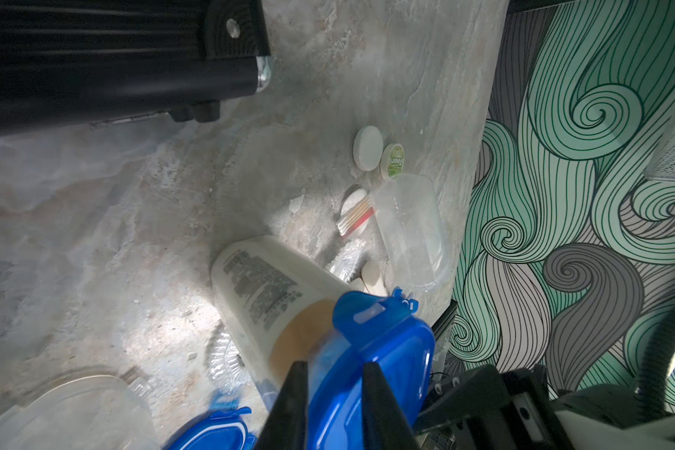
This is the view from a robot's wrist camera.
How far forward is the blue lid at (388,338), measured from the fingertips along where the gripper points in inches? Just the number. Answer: 0.5
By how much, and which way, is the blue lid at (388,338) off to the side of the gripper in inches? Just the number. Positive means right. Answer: 0.9
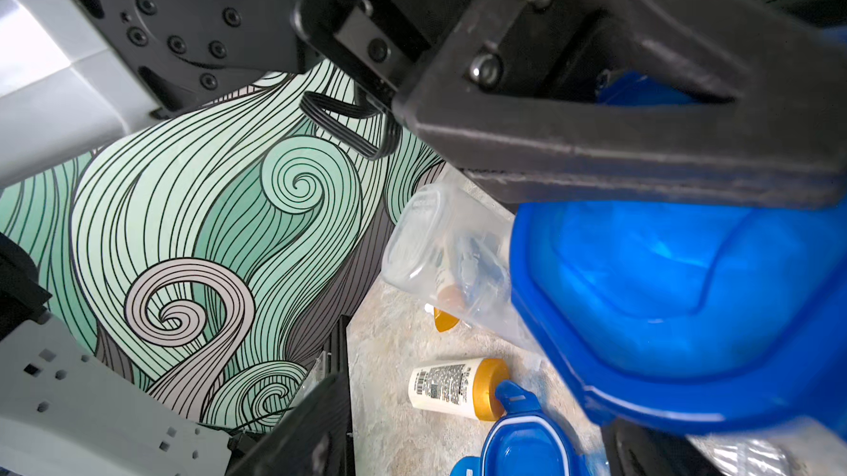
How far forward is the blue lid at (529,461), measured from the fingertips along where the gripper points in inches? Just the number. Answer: 2.3
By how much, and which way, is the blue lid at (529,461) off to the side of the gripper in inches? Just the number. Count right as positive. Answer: 1.6
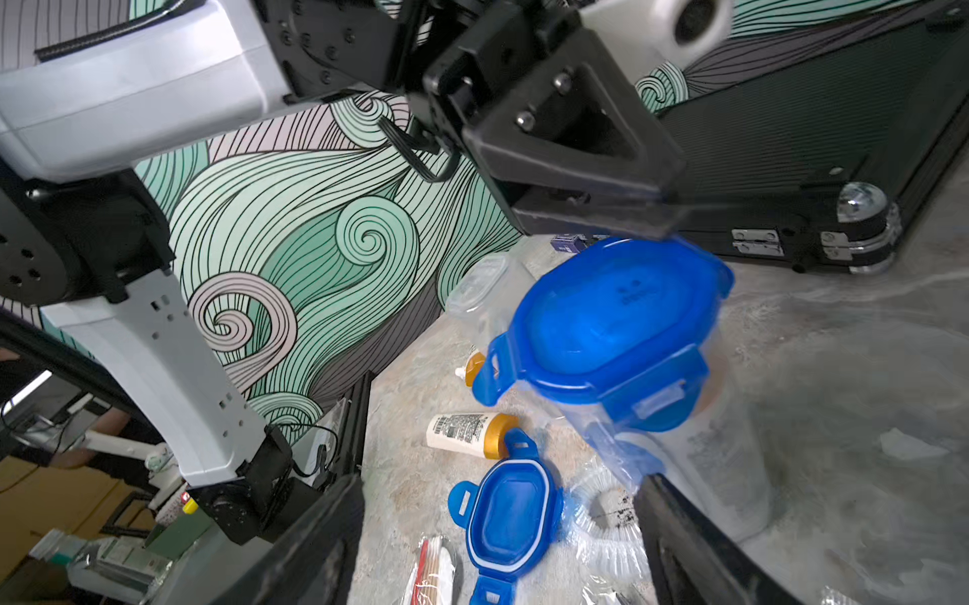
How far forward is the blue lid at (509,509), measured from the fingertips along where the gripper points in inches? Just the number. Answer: 4.4
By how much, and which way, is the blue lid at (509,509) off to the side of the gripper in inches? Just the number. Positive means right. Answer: 0.4
